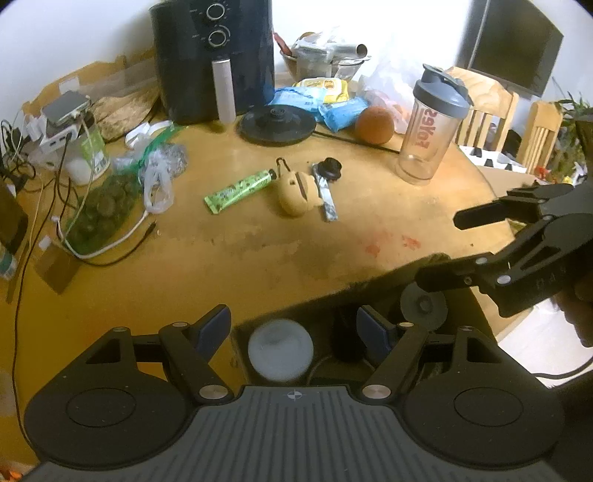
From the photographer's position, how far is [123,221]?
0.363 metres

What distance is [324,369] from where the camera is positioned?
257mm

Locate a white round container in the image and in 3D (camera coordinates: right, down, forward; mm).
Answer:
(280,350), at (-11, 86, 217)

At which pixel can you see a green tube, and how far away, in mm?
(239, 191), 387 mm

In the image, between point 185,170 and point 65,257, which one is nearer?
point 65,257

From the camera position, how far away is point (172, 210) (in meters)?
0.384

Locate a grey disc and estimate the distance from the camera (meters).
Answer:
(424,305), 0.266 meters

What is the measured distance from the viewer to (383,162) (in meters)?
0.473

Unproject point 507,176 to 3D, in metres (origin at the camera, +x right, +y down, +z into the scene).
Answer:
(0.633, -0.209, 0.615)

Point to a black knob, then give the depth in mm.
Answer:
[331, 166], 415 mm

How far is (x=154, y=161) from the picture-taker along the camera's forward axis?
1.333 feet

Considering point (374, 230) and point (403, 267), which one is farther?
point (374, 230)

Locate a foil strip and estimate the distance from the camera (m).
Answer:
(327, 202), 0.392 m

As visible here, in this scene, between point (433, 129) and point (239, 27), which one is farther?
point (239, 27)

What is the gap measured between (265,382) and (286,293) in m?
0.128

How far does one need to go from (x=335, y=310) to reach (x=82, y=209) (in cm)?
37.4

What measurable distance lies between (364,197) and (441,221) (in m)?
0.135

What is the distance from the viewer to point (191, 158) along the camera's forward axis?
45.8 cm

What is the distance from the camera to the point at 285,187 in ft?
1.194

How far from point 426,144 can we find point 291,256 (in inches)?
10.88

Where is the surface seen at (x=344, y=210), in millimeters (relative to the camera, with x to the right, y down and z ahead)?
(73, -53, 398)

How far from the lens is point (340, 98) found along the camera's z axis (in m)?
0.558

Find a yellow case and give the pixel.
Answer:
(295, 194)
